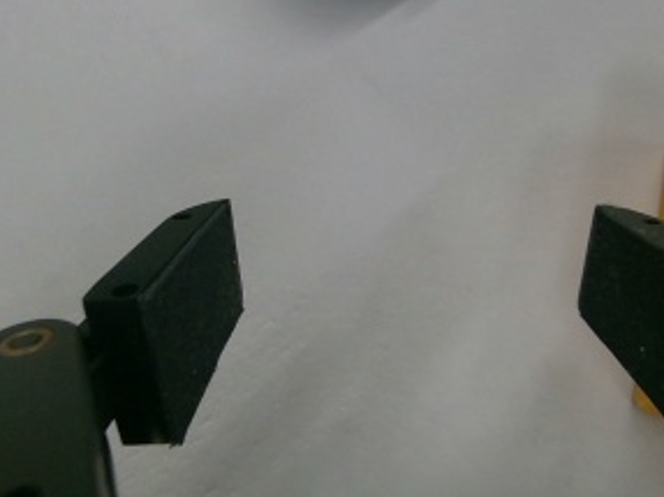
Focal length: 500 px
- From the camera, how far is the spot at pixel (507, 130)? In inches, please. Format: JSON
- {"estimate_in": 7.4}
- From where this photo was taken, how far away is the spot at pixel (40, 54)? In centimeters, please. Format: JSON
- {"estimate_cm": 20.3}
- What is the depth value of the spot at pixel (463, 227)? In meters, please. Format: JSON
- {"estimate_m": 0.172}
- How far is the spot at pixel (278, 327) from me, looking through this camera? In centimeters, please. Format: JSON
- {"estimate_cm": 15.8}
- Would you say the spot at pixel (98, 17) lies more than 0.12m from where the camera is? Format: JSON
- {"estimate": true}
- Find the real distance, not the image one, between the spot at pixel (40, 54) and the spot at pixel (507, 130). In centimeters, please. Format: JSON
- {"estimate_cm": 18.3}
